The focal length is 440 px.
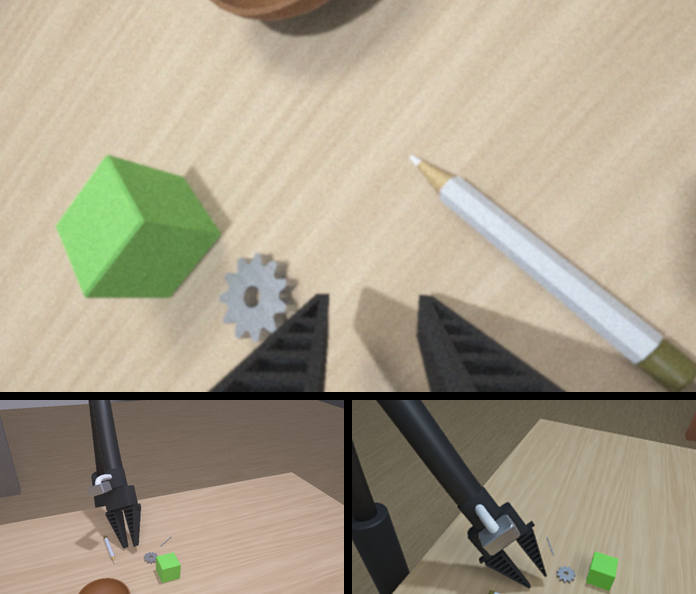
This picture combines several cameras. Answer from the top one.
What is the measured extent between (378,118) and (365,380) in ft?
0.342

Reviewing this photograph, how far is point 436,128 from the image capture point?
171mm

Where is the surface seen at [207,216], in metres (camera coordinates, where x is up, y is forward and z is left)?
(-0.010, 0.218, 0.070)

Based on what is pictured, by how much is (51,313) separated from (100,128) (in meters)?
0.119

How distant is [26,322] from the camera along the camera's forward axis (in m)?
0.282

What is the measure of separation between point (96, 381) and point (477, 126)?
236 millimetres

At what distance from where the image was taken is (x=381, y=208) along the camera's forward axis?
0.577ft

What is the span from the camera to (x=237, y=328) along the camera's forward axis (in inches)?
7.45

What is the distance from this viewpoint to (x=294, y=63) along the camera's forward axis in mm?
214

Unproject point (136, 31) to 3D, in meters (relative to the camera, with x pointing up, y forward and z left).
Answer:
(0.107, 0.287, 0.138)

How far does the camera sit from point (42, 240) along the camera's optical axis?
29.3cm

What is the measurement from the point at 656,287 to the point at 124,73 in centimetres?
30.1

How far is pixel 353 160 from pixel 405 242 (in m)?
0.043

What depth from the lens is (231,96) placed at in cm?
23.1

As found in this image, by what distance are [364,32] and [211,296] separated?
143 millimetres

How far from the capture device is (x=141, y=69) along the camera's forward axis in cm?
27.6

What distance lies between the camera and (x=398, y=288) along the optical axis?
0.166 metres

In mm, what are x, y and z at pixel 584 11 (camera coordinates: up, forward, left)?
(64, 153, -83)
